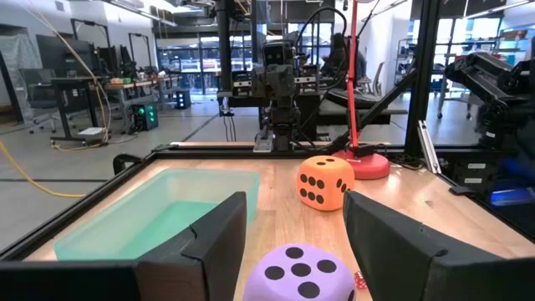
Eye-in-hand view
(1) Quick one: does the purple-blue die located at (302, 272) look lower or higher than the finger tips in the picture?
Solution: lower
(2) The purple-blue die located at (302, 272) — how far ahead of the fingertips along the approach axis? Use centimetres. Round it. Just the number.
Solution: 8
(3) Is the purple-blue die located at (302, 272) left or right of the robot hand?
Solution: right
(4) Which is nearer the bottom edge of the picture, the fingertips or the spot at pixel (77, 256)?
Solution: the spot at pixel (77, 256)
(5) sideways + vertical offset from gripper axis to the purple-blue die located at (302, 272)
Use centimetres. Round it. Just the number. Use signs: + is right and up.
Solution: (2, -12)
